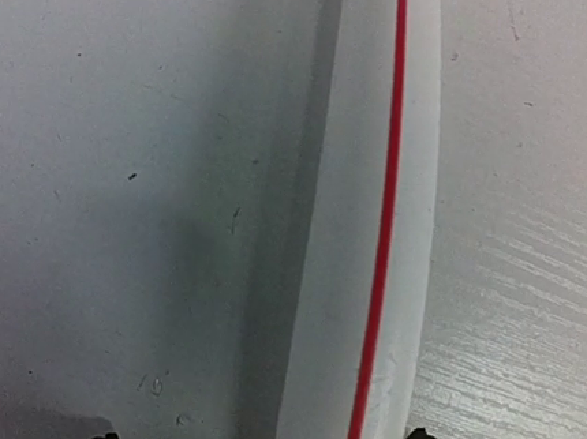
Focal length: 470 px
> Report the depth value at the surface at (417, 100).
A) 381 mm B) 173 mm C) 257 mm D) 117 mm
D
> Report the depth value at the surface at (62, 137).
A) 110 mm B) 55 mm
A
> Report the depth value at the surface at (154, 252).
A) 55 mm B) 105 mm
B
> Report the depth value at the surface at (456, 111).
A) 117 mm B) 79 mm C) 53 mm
A
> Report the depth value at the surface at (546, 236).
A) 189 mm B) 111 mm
B
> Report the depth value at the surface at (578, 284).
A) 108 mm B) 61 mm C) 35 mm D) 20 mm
A
